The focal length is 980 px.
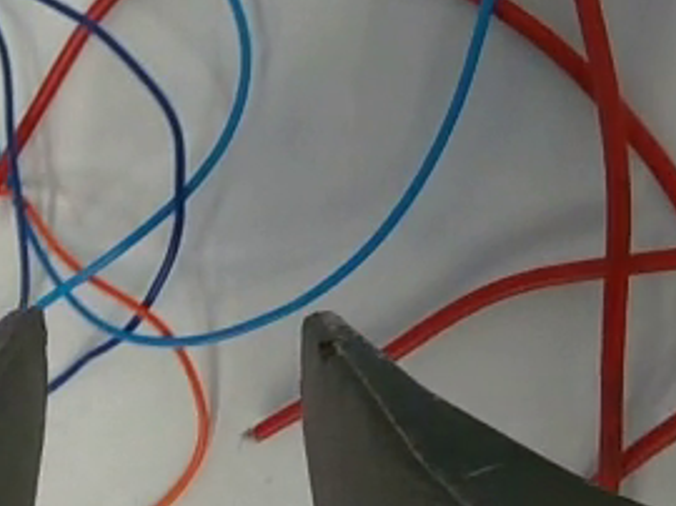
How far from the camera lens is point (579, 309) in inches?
6.40

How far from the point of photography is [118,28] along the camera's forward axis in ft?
0.594

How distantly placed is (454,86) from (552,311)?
39 millimetres

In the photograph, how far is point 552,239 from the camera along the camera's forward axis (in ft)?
0.530

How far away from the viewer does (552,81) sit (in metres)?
0.156

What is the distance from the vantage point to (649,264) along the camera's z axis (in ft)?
0.505

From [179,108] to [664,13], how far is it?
83 millimetres

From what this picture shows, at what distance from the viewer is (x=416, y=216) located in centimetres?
16.9

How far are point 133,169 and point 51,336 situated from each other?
4.4 cm

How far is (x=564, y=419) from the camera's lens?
16.7cm

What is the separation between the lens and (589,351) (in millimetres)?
163

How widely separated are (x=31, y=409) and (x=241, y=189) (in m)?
0.063

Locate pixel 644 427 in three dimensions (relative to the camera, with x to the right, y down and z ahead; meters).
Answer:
(0.047, 0.027, 0.163)

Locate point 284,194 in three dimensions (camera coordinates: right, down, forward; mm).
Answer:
(-10, -11, 176)

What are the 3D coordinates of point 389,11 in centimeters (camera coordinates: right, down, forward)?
(0.8, -4.0, 16.3)

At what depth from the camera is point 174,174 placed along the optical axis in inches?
7.21

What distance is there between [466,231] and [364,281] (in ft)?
0.067

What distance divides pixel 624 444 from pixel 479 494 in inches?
3.50
